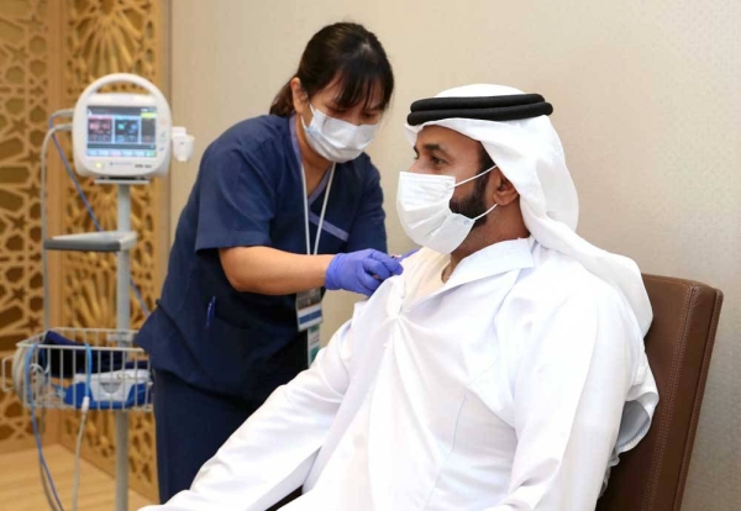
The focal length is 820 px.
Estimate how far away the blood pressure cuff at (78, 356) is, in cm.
225.6
